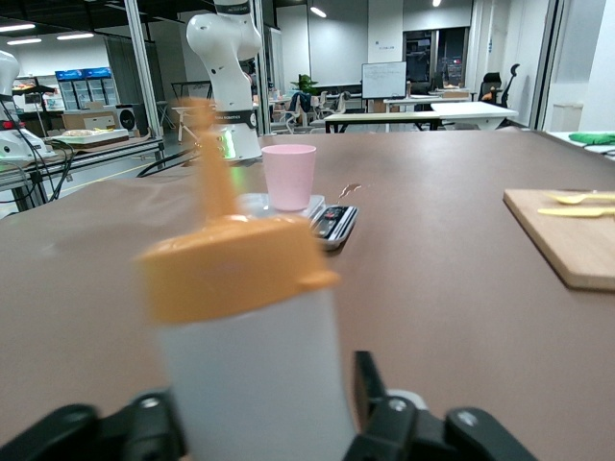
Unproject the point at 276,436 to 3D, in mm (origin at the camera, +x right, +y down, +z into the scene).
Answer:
(-10, 64, 116)

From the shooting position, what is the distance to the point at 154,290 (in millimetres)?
107

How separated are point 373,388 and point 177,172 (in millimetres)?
982

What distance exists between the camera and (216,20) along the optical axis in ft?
2.912

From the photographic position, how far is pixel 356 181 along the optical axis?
825mm

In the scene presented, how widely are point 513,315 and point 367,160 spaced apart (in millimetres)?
758

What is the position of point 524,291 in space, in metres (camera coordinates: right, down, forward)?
(0.214, 0.059, 0.368)

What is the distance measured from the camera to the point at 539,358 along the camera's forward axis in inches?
10.97

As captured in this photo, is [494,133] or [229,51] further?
[494,133]

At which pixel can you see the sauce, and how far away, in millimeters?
(245, 356), 110 millimeters

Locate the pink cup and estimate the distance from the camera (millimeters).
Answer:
[288, 176], 495 millimeters

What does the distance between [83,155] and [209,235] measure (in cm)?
172.7

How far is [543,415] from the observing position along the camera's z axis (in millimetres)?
231

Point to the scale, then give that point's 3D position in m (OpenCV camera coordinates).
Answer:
[332,223], at (0.031, -0.012, 0.517)

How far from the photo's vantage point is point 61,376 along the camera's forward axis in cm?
28.4

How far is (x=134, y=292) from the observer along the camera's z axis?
40.2 cm

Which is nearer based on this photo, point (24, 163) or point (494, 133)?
point (24, 163)

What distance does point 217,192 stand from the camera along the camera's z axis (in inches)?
4.87

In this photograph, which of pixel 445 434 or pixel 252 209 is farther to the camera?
pixel 252 209

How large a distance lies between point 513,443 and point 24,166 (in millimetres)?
1593
